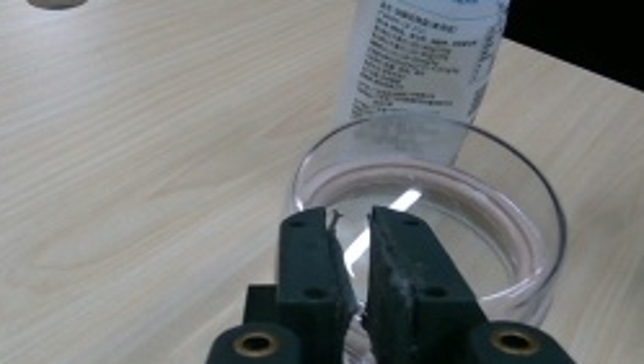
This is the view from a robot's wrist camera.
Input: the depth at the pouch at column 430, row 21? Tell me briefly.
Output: The camera sees the pouch at column 430, row 21 at a depth of 22.7 centimetres.
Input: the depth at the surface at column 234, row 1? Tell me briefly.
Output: The camera sees the surface at column 234, row 1 at a depth of 51.1 centimetres.
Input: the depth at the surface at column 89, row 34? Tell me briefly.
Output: The camera sees the surface at column 89, row 34 at a depth of 42.8 centimetres.
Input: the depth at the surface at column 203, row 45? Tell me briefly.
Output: The camera sees the surface at column 203, row 45 at a depth of 43.9 centimetres.
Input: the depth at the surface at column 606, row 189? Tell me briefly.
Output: The camera sees the surface at column 606, row 189 at a depth of 35.4 centimetres.
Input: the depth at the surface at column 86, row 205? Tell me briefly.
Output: The camera sees the surface at column 86, row 205 at a depth of 28.6 centimetres.
